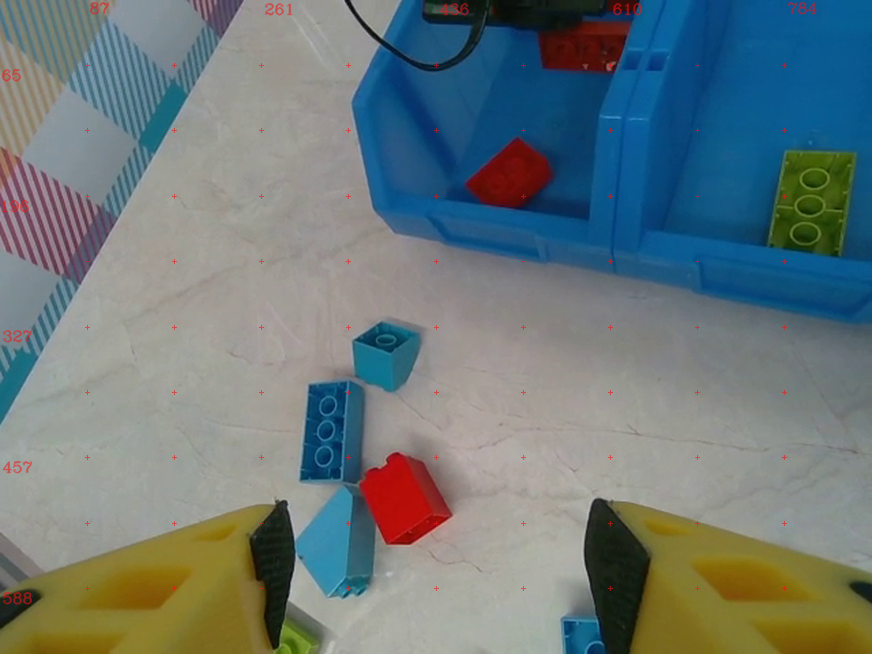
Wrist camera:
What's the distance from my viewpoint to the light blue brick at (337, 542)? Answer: 29.9 centimeters
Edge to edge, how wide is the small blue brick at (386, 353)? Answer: 4.1 centimeters
